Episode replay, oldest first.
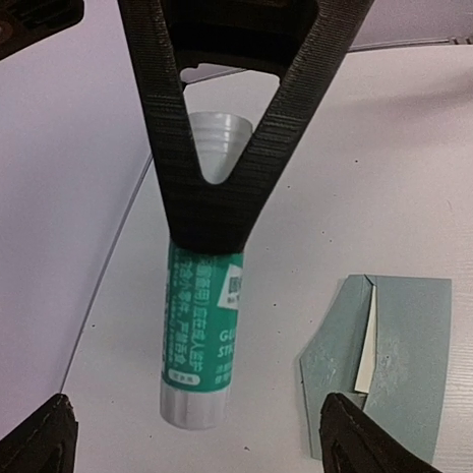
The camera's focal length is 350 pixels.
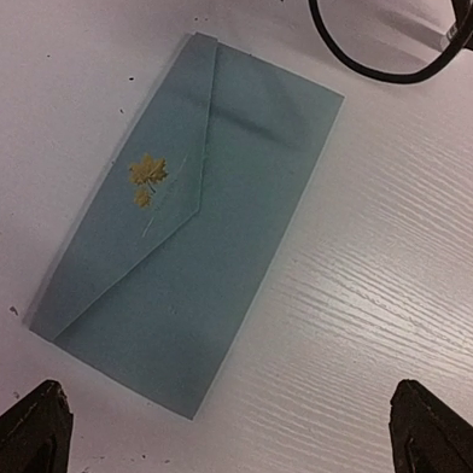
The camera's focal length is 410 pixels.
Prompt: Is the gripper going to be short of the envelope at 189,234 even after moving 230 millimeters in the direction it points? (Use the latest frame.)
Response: No.

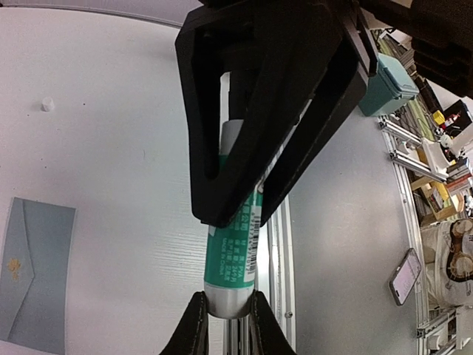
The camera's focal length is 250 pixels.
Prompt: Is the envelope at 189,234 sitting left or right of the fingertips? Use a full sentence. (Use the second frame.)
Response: Relative to my fingers, the envelope at 189,234 is on my left.

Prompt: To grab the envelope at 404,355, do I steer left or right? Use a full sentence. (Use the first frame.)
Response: Relative to my fingers, the envelope at 404,355 is on my right.

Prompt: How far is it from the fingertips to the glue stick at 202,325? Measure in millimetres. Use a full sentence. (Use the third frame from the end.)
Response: Measured from the fingertips, the glue stick at 202,325 is 35 millimeters away.

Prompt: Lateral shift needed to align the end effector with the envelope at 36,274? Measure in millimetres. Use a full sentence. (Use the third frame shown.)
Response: The arm's lateral step to align the jaws with the envelope at 36,274 is 273 millimeters left.

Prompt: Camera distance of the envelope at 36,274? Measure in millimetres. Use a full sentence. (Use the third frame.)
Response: The envelope at 36,274 lies at roughly 264 millimeters from the camera.

